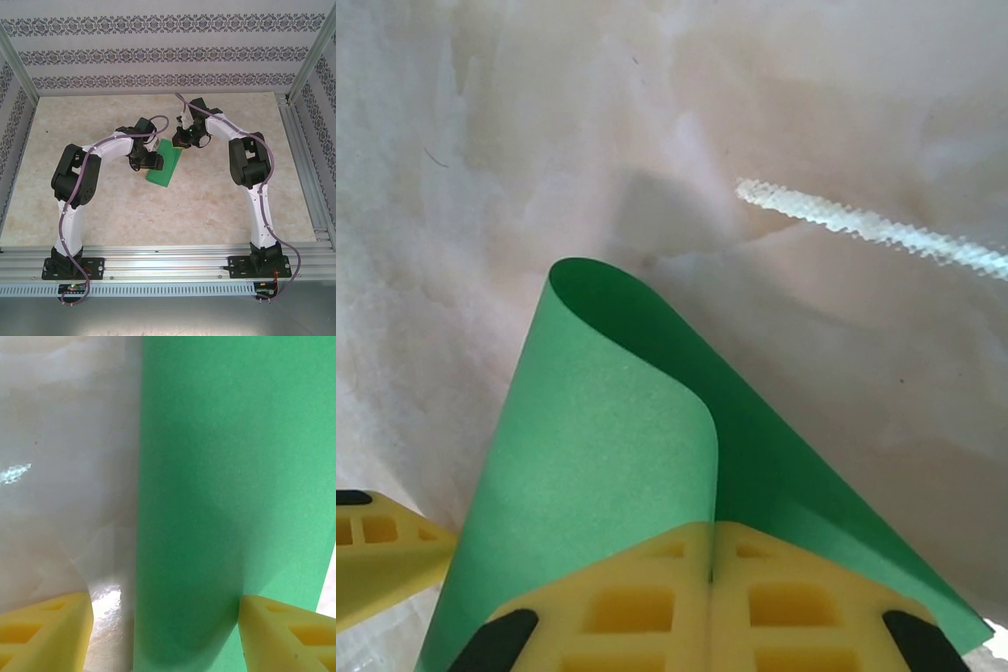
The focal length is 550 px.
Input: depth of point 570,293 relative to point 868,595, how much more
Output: about 1.8 inches
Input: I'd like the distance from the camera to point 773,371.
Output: about 3.9 inches
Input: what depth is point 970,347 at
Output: about 3.0 inches
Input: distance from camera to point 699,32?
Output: about 3.7 inches
